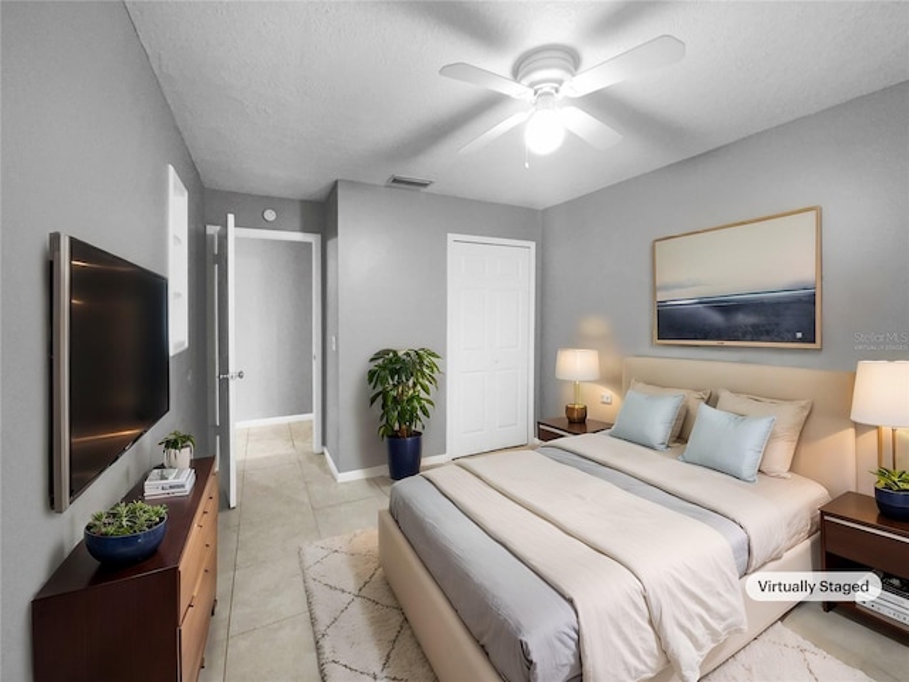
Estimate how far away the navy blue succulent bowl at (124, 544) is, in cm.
120.1
